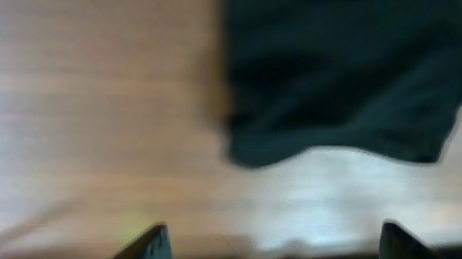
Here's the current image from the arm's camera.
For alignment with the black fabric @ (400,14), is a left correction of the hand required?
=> No
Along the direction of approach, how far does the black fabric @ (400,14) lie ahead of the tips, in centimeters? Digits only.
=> 12.4
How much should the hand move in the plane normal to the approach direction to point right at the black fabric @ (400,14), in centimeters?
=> right: 6.6, up: 3.7
